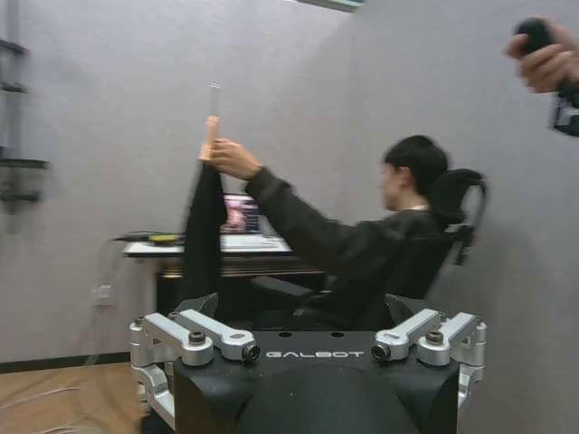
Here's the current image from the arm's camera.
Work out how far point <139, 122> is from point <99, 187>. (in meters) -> 0.417
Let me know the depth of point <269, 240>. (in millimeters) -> 1887
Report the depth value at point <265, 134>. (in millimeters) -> 2152
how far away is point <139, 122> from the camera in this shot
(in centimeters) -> 193.4
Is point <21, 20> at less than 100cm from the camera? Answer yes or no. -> No
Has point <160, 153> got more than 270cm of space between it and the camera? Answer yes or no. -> No
